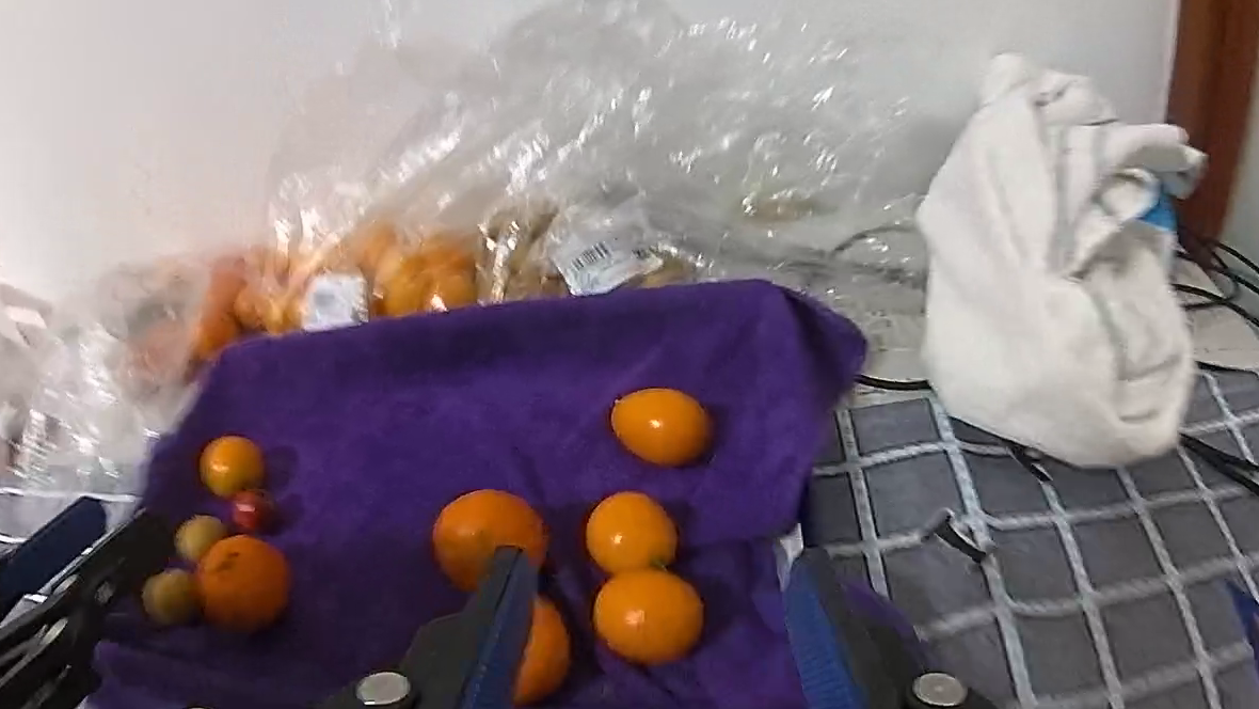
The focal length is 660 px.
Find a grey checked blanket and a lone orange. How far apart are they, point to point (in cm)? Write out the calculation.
Grey checked blanket: at (1076, 631), depth ≈ 19.2 cm
Lone orange: at (662, 425), depth ≈ 26.2 cm
Gap across the image ≈ 16.6 cm
Depth gap = 26.2 − 19.2 = 7.0 cm
Total distance = √(gap across the image² + depth gap²) = √(16.6² + 7.0²) = 18.0 cm
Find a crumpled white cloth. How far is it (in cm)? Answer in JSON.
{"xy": [1054, 332], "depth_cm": 21.7}
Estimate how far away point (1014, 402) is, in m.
0.23
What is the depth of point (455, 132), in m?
0.38
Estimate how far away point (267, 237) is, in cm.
39.5
